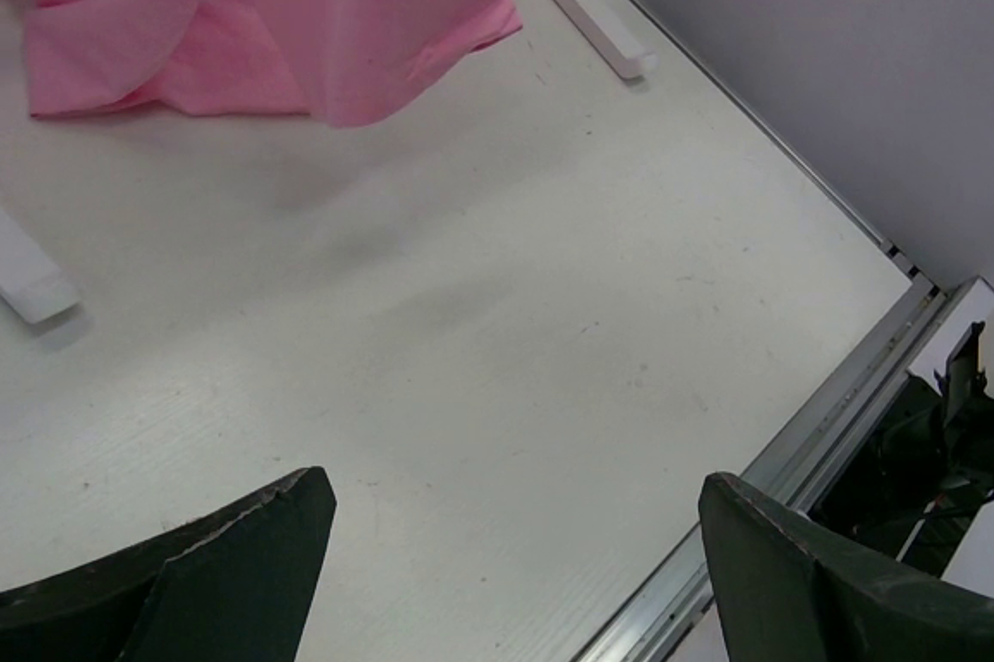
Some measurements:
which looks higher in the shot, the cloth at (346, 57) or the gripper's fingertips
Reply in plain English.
The cloth at (346, 57) is higher in the shot.
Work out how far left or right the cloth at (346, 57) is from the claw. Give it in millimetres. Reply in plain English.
It's 96 millimeters to the left.
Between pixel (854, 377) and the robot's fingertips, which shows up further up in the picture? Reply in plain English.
In the picture, pixel (854, 377) appears further up.
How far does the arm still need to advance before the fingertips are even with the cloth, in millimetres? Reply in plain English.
Estimated 280 millimeters.
